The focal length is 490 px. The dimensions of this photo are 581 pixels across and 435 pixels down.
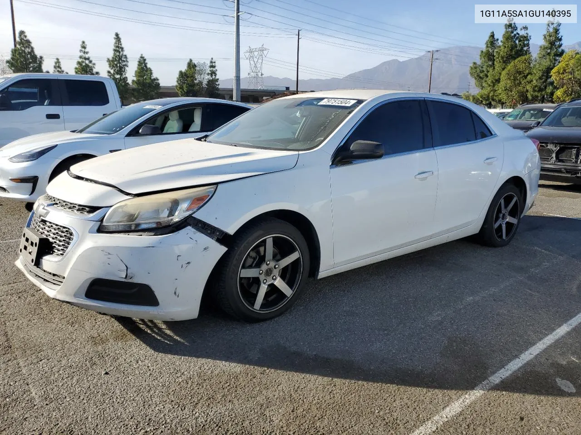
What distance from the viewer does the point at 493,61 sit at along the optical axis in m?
49.2

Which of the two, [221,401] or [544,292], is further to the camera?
[544,292]

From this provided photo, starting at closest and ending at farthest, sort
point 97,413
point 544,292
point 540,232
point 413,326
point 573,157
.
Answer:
point 97,413, point 413,326, point 544,292, point 540,232, point 573,157

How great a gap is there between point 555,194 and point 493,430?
7.96 metres

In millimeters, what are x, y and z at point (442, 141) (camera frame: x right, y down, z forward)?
(1383, -693, 4480)

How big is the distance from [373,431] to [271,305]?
1.28 meters

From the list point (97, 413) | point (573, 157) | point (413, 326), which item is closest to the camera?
point (97, 413)

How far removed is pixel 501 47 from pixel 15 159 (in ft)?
161

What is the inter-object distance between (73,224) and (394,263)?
9.81 feet

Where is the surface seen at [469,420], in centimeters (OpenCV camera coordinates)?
(90, 102, 247)

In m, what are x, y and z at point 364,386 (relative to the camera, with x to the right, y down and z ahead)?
(0.41, 0.94, 2.73)

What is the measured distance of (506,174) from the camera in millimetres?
5113

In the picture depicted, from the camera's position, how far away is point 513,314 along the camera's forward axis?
12.2ft

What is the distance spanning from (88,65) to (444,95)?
2657 inches

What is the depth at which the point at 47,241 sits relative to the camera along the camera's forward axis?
10.2 feet

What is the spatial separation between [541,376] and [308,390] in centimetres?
139

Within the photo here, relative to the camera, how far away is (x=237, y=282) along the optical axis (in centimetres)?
316

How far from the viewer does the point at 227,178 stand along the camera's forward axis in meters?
3.15

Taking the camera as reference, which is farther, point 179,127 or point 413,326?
point 179,127

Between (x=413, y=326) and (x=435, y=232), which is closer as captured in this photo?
(x=413, y=326)

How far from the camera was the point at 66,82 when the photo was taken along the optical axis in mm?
9242

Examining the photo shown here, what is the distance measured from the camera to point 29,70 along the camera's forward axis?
5169 cm

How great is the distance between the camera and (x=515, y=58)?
46375 mm
